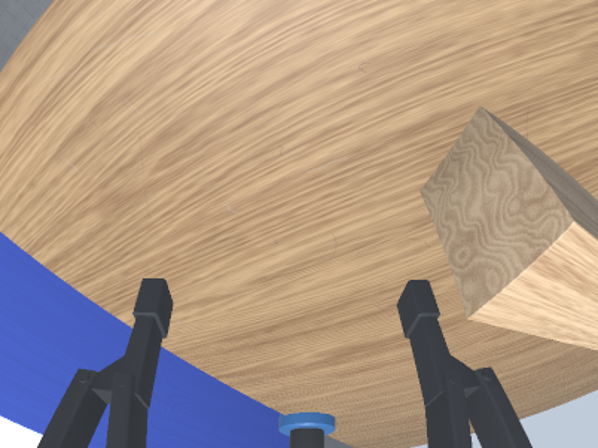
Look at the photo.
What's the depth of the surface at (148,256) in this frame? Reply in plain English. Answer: The camera sees the surface at (148,256) at a depth of 0.224 m.
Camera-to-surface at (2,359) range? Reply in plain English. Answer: Measured from the camera, the surface at (2,359) is 0.269 m away.
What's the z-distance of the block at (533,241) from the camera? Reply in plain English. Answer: Relative to the camera, the block at (533,241) sits at a depth of 0.109 m.
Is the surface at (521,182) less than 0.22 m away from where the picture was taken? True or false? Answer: True
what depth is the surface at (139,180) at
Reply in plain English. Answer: The camera's distance to the surface at (139,180) comes out to 0.181 m.
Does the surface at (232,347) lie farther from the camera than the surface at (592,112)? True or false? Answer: True
